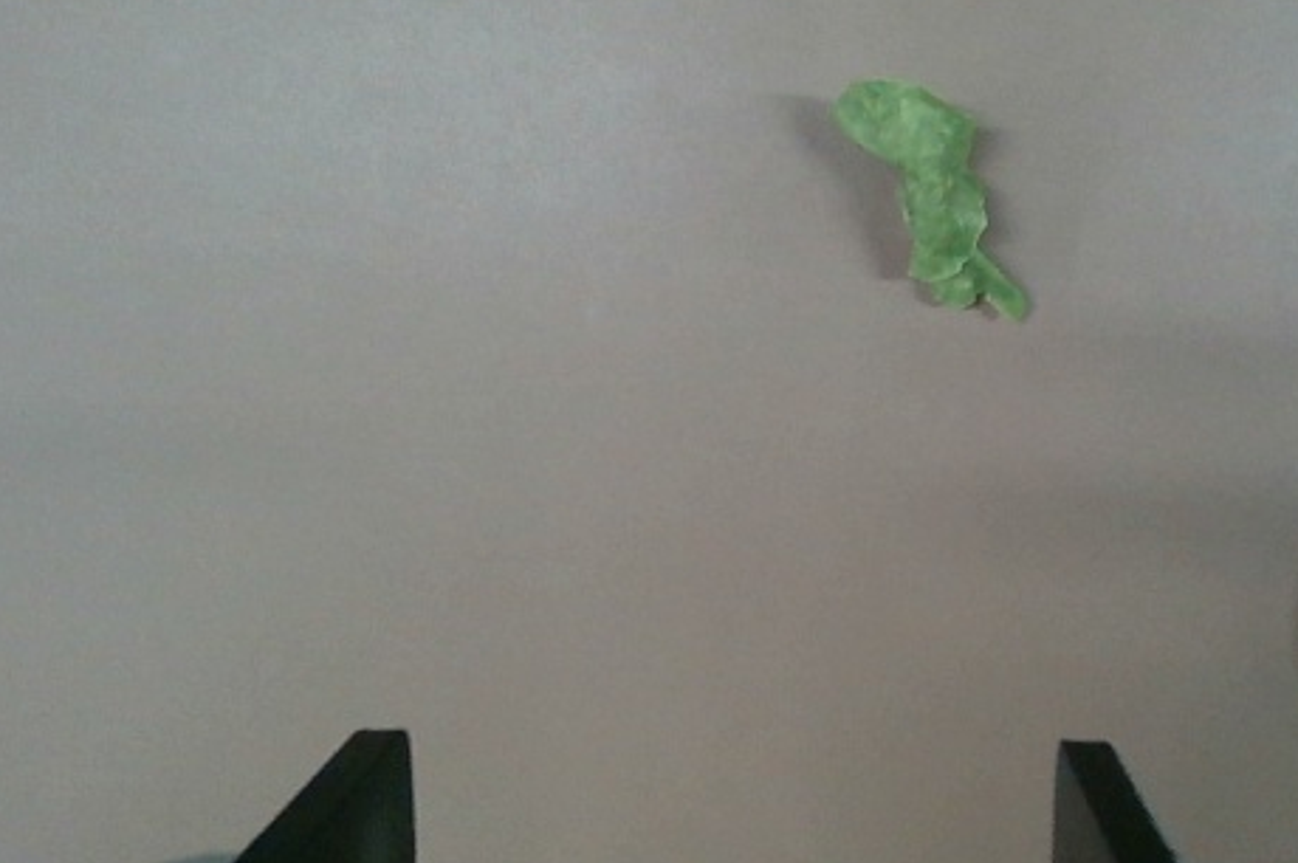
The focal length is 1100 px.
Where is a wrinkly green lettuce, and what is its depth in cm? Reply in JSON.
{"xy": [898, 122], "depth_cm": 52.3}
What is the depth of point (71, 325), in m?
0.60
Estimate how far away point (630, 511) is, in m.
0.61
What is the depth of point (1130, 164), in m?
0.58
